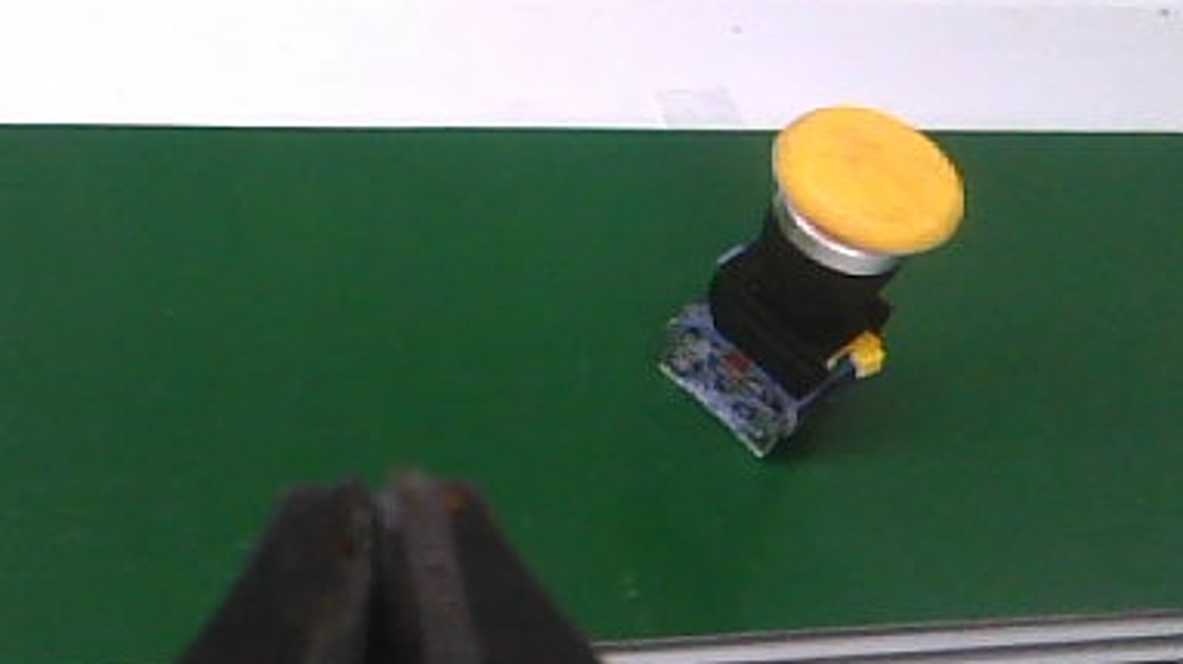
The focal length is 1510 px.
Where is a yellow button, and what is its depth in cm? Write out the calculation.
Position in the image: (860, 174)
Edge pixels: (781, 131), (955, 230)
Apparent span = sqrt((955 - 781)^2 + (230 - 131)^2) = 200 px
True span ≈ 3.8 cm
Depth = focal length * true span / apparent span = 1510 * 3.8 / 200 = 28.7 cm
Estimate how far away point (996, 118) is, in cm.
54.3
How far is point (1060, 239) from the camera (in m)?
0.402
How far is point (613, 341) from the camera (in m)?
0.356
